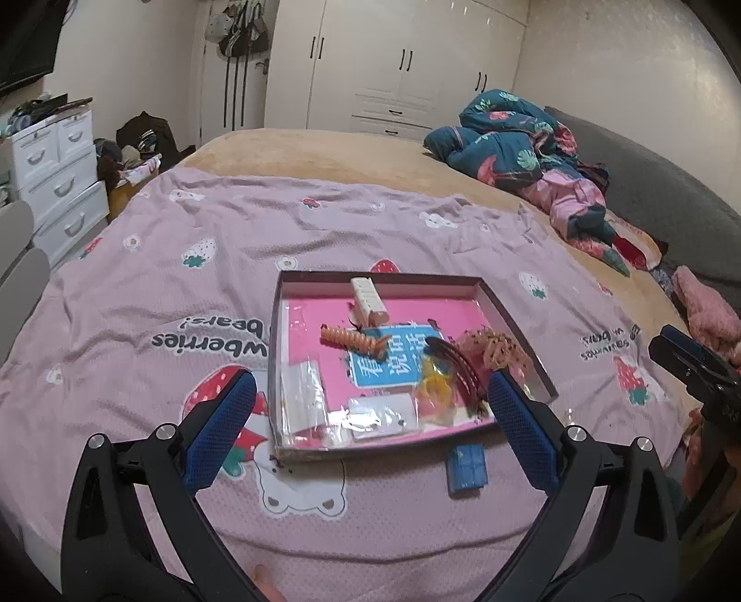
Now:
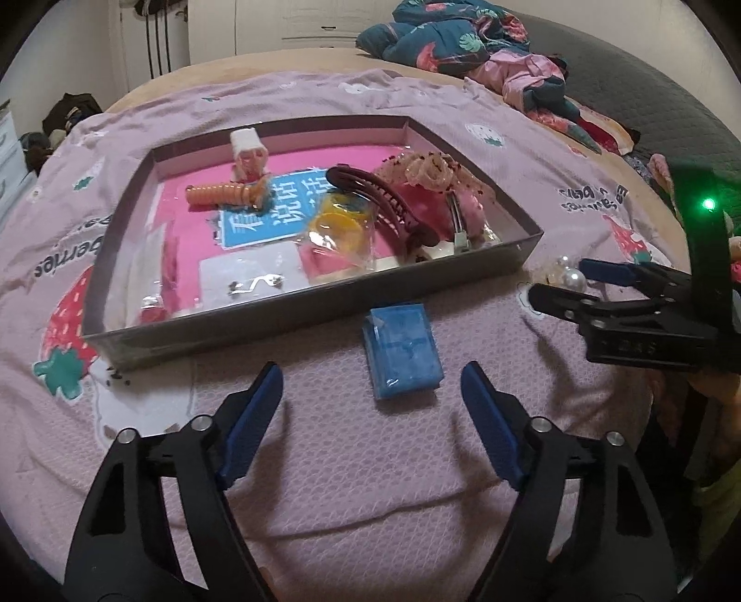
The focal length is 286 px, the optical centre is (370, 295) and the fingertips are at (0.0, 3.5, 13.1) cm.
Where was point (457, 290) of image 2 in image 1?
[498, 431]
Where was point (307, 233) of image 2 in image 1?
[417, 390]
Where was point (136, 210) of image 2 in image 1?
[278, 332]
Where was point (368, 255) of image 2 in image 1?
[452, 408]
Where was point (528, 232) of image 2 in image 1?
[550, 394]
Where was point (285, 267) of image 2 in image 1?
[405, 413]
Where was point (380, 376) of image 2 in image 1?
[457, 481]
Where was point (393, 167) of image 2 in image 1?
[473, 344]
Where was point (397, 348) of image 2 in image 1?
[467, 468]
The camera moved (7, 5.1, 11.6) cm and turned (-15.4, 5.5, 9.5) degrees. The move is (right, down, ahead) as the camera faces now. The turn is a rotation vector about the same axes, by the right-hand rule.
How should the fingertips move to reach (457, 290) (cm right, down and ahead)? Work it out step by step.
In image 1: (498, 431)
Lens distortion: too large to triangulate
Depth by eye ≈ 18.4 cm
Right of the camera ≈ 5.8 cm
Down from the camera ≈ -0.3 cm
From the fingertips = (right, down, depth) - fingertips = (5.8, -0.3, 18.4) - (0.0, 3.5, 13.1) = (5.8, -3.8, 5.3) cm
If I closed now, would that point be between the fingertips? no
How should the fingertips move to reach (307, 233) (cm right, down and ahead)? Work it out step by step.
In image 1: (417, 390)
Lens distortion: too large to triangulate
Depth by eye ≈ 17.4 cm
Right of the camera = (x - centre x) × depth / focal length = (307 - 370) × 17.4 / 286 = -3.8 cm
Down from the camera = (y - centre y) × depth / focal length = (233 - 295) × 17.4 / 286 = -3.8 cm
From the fingertips = (right, down, depth) - fingertips = (-3.8, -3.8, 17.4) - (0.0, 3.5, 13.1) = (-3.8, -7.3, 4.3) cm
If I closed now, would that point be between the fingertips? no
